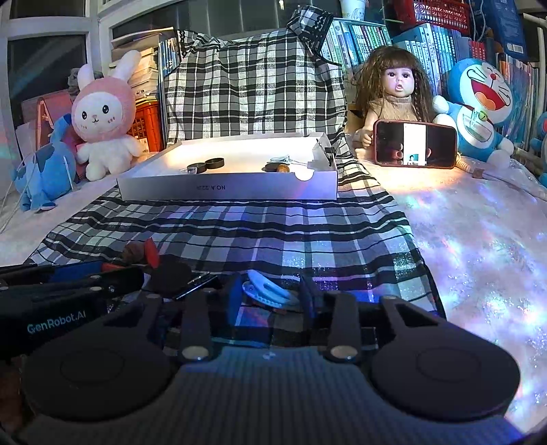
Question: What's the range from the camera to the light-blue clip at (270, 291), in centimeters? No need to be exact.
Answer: 16

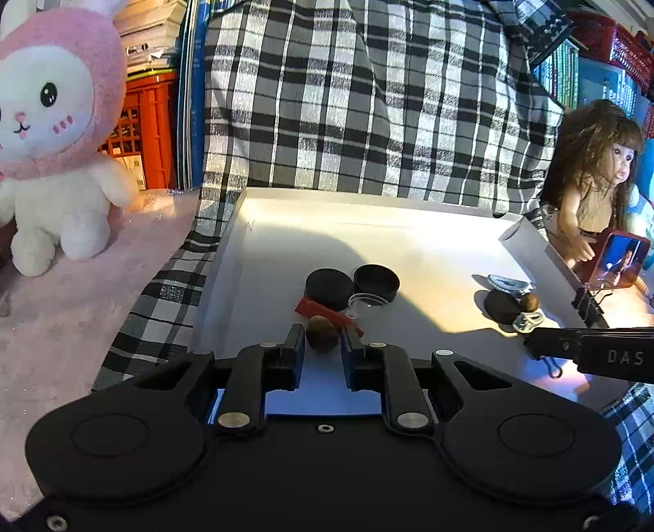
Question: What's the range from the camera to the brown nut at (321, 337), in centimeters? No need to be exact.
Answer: 17

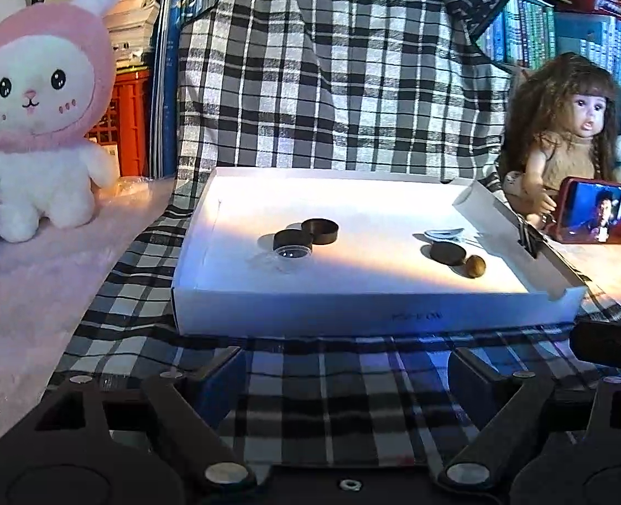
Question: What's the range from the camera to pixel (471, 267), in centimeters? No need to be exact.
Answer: 33

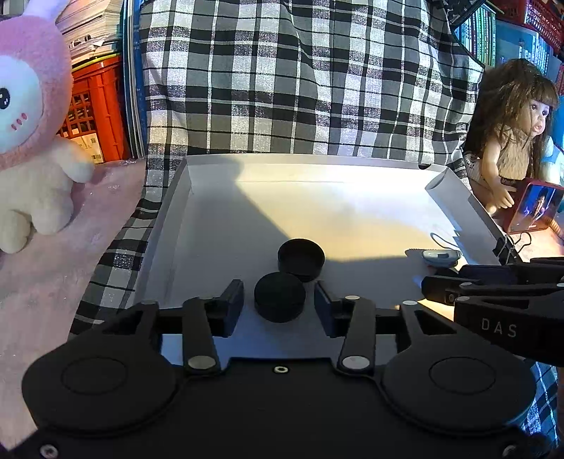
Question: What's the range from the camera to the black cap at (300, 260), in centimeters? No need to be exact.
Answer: 19

